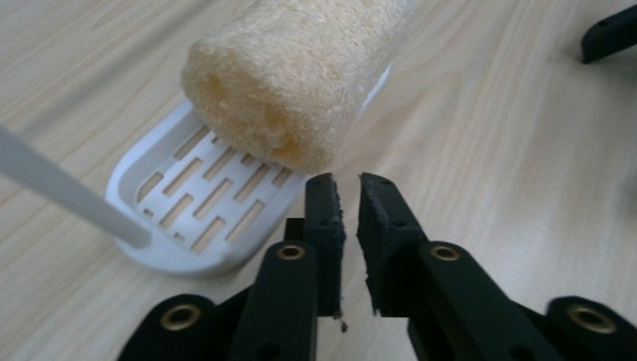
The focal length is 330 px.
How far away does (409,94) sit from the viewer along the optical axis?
0.592ft

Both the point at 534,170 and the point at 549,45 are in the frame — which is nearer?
the point at 534,170

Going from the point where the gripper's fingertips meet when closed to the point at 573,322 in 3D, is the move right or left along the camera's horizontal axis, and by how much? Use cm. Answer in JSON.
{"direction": "right", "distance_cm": 3.3}

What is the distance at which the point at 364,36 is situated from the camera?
0.12 metres

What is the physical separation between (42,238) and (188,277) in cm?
6.5

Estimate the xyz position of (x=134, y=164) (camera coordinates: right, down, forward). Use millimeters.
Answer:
(-78, -7, 137)

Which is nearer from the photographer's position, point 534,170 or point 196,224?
point 196,224

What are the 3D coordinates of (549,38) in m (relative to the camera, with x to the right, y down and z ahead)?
(0.146, -0.090, 0.204)

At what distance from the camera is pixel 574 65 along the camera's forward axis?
0.642ft

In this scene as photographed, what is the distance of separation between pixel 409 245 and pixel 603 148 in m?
0.16

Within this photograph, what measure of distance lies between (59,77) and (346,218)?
0.17 meters

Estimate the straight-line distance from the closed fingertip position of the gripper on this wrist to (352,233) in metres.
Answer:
0.03

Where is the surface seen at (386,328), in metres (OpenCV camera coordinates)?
(0.027, 0.058, 0.128)

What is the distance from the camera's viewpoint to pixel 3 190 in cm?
14.3

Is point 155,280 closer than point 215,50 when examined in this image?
No

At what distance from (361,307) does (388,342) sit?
0.053ft

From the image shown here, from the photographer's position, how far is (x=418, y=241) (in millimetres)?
77

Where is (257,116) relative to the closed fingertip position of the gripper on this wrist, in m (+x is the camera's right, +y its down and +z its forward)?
(-0.032, -0.031, 0.004)

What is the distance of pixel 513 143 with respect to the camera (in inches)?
6.66

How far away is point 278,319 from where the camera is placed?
53 millimetres

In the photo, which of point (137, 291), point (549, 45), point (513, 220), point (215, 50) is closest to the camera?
point (215, 50)

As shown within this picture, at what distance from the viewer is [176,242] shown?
0.404 ft

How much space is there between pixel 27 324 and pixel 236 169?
0.10m

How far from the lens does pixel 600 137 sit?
17.4 centimetres

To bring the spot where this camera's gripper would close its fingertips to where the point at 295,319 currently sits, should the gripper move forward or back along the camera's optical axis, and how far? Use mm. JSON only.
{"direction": "back", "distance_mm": 60}

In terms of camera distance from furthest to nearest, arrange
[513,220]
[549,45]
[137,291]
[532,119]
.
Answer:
1. [549,45]
2. [532,119]
3. [513,220]
4. [137,291]

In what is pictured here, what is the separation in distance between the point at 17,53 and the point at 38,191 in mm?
159
